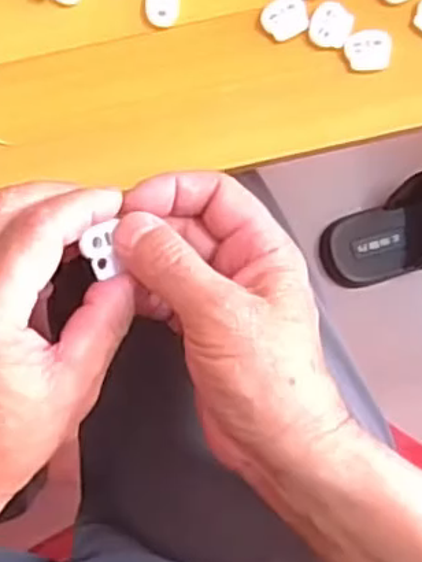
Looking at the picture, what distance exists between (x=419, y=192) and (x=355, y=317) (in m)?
0.545

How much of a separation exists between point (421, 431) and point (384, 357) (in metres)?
0.135

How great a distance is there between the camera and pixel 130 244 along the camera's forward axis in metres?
0.315

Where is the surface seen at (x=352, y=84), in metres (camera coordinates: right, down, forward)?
(0.070, -0.097, 0.376)

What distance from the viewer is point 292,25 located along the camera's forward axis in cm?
37.4

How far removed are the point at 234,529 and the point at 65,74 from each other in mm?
261

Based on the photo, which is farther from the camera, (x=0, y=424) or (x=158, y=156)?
(x=158, y=156)

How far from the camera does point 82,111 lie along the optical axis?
37.8 cm

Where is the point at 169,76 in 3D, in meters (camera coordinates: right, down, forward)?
(-0.021, -0.101, 0.379)

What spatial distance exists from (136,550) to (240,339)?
224 mm

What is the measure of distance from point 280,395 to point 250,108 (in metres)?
0.156

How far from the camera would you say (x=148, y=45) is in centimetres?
37.6

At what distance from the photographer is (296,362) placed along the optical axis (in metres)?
0.300

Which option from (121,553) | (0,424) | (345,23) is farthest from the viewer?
(121,553)

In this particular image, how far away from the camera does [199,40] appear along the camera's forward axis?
37.6 centimetres

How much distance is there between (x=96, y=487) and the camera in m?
0.512

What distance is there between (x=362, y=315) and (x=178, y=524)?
94.1 cm

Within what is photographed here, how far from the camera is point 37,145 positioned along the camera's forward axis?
0.377m

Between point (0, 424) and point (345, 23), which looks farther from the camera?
point (345, 23)

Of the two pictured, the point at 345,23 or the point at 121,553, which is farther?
the point at 121,553

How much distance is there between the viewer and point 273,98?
379mm

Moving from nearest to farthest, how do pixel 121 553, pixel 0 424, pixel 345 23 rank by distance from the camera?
pixel 0 424
pixel 345 23
pixel 121 553

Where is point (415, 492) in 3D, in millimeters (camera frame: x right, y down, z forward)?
(81, 83, 305)
